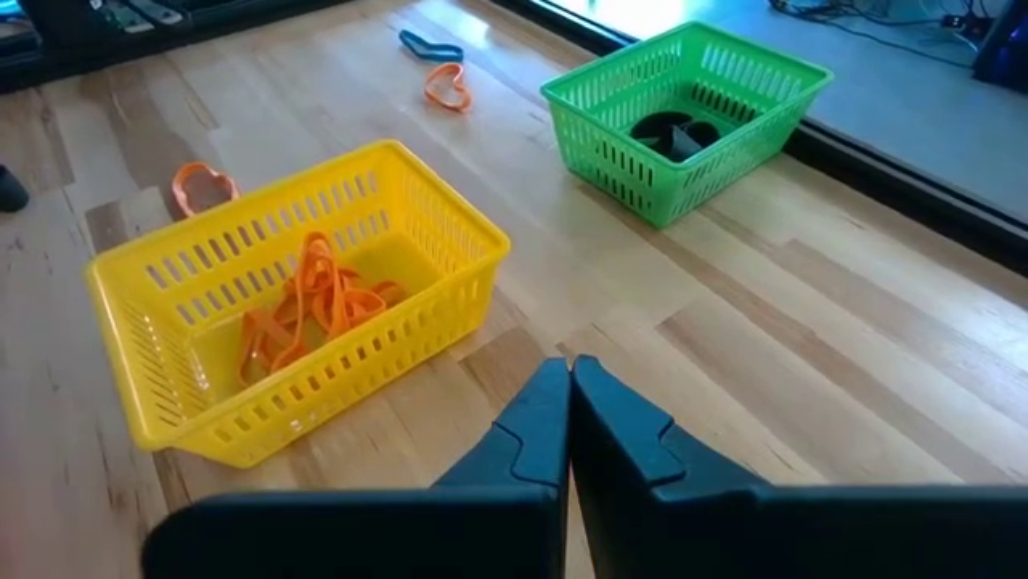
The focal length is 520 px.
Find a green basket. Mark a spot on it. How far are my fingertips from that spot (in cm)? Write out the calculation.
Where the fingertips would meet: pixel (573, 377), depth ≈ 10.9 cm
Green basket: pixel (701, 73), depth ≈ 38.5 cm
Ahead = object depth - fingertip depth = 38.5 - 10.9 = 27.6 cm
Right of the fingertips ≈ 12.2 cm
Down from the fingertips ≈ -17.8 cm
Distance = sqrt(ahead^2 + right^2 + down^2) = sqrt(27.6^2 + 12.2^2 + (-17.8)^2) = 35.0 cm
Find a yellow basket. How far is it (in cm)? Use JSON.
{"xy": [177, 283], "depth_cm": 24.6}
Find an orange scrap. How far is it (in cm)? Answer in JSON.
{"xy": [277, 348], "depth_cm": 25.0}
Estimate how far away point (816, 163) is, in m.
0.348
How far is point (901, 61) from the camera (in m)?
2.189
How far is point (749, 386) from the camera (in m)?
0.242
